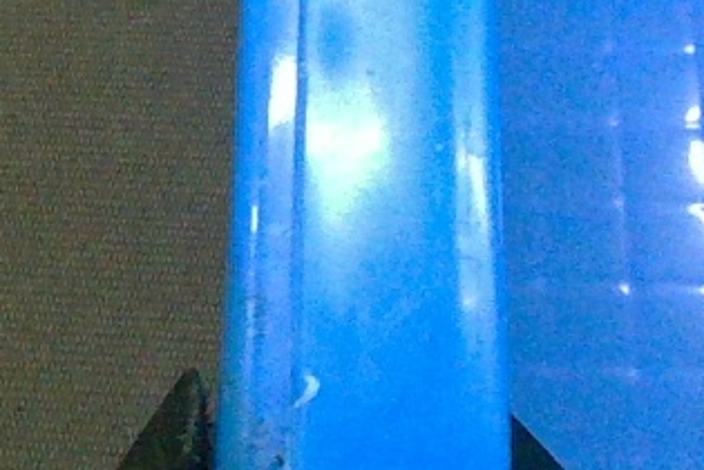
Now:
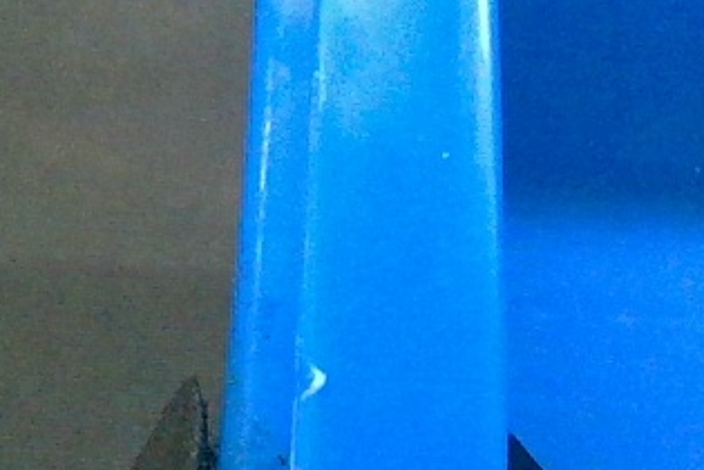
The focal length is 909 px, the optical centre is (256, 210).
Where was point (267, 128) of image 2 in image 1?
moved
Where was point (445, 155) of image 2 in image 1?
moved
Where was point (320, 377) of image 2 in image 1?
moved
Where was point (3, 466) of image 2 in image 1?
out of view
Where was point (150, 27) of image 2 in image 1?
out of view
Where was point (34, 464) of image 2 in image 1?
[4, 96]
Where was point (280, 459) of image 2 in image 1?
moved
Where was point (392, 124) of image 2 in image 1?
moved
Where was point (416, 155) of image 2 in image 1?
moved
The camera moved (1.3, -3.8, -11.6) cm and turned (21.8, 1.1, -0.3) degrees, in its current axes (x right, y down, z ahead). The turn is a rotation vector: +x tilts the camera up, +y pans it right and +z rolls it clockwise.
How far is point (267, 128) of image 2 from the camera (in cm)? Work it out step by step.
Same point in image 1: it moved, so can't triangulate
Estimated depth ≈ 8.0 cm
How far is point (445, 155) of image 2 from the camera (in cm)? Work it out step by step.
Same point in image 1: it moved, so can't triangulate
Estimated depth ≈ 7.0 cm
